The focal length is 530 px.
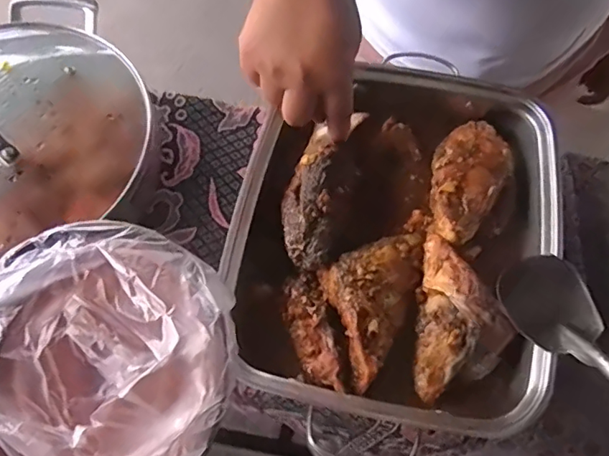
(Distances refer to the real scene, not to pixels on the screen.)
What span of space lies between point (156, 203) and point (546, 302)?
38.3 centimetres

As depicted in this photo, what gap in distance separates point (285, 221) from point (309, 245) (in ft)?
0.109

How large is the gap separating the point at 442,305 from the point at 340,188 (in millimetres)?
143

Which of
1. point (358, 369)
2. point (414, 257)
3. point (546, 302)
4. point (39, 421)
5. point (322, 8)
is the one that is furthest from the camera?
point (414, 257)

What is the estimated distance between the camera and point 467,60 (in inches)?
23.89

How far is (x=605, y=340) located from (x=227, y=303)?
0.444 m

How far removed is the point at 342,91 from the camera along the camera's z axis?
37.3cm

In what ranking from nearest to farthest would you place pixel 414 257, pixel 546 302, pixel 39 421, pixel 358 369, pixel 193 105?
pixel 39 421 → pixel 546 302 → pixel 358 369 → pixel 414 257 → pixel 193 105

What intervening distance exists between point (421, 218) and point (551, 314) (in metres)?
0.167

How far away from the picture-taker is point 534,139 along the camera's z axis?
493 millimetres

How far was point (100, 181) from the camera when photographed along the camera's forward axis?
0.514m

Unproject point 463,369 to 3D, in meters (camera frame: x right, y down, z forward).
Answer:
(0.131, 0.117, 0.436)

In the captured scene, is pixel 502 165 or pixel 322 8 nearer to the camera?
pixel 322 8

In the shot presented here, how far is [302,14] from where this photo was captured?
13.50 inches

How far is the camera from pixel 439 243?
480 millimetres

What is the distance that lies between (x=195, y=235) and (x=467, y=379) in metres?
0.293

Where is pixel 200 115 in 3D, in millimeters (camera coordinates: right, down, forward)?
(-119, -128, 606)

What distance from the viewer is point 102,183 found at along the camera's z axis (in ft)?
1.687

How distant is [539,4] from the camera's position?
0.531 meters

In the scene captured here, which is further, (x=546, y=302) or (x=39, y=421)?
(x=546, y=302)

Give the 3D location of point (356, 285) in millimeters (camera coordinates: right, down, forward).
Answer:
(44, 48, 446)

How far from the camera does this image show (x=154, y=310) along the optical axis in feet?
0.759

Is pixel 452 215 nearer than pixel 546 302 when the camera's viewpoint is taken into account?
No
